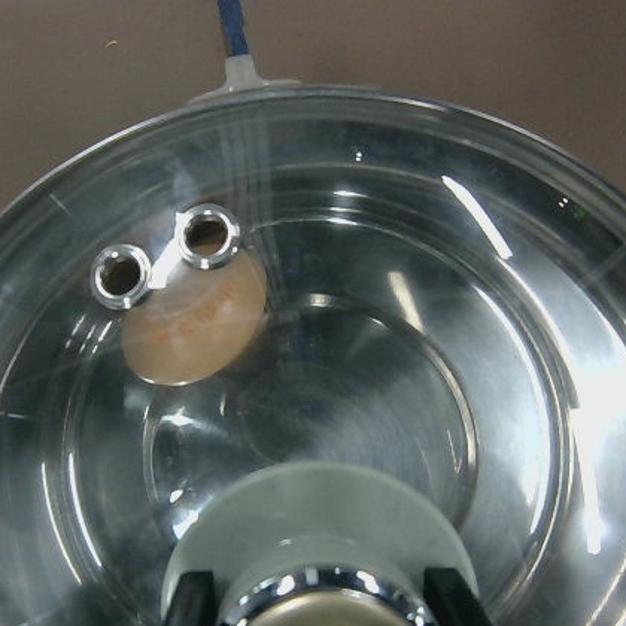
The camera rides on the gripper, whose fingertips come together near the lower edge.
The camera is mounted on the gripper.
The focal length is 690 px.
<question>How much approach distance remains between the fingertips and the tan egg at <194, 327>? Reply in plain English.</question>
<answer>In the pointing direction, the distance still to close between the jaws and the tan egg at <194, 327> is 93 mm.</answer>
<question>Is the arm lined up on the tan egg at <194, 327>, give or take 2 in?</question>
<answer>no</answer>
